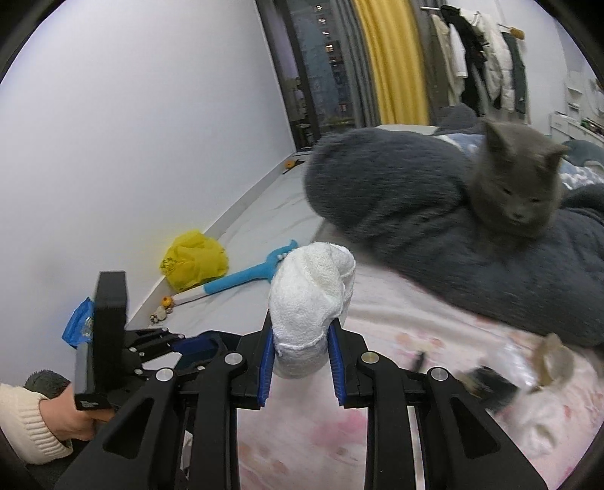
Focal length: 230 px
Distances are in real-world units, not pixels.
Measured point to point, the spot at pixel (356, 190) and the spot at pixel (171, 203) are 1072 millimetres apart.
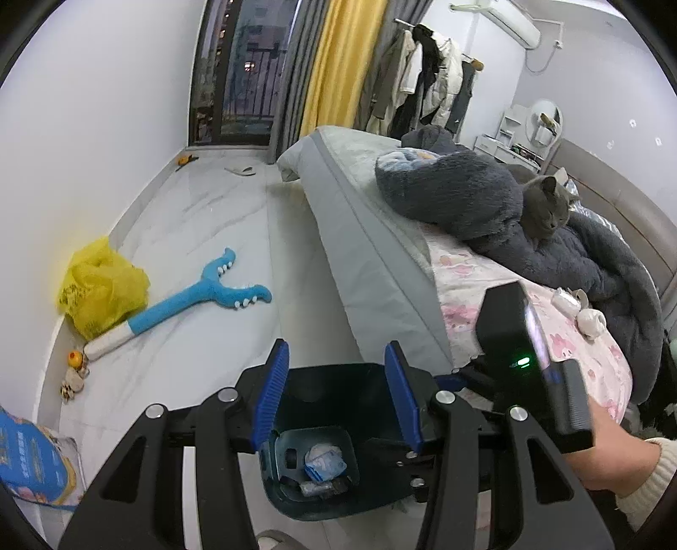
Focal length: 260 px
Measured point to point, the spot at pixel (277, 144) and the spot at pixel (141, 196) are 1037 millimetres apart.
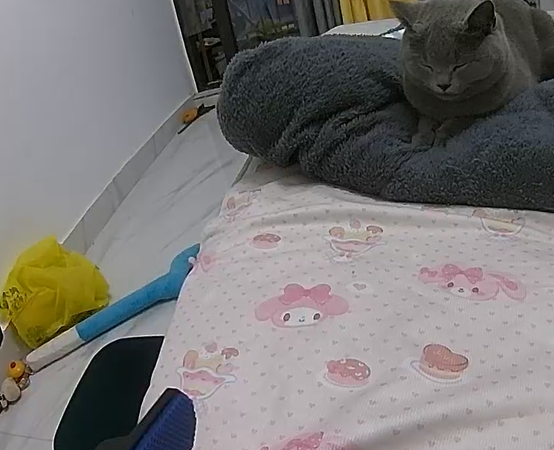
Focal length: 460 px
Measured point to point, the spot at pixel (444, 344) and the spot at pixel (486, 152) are 200 millimetres apart.
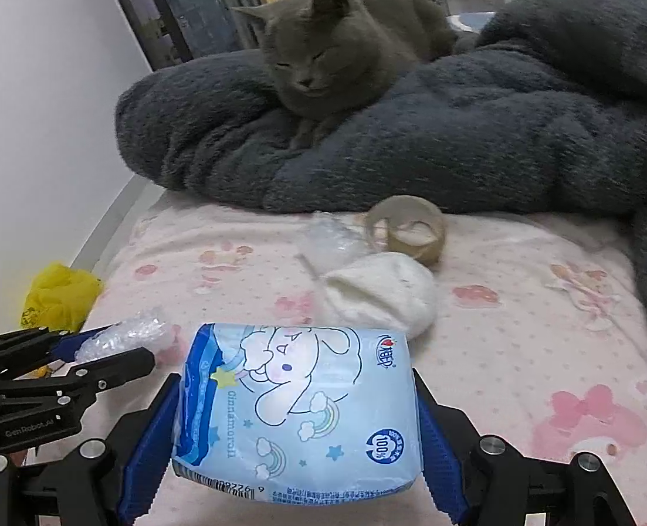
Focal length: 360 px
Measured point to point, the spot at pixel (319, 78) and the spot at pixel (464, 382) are 254 millimetres apart.
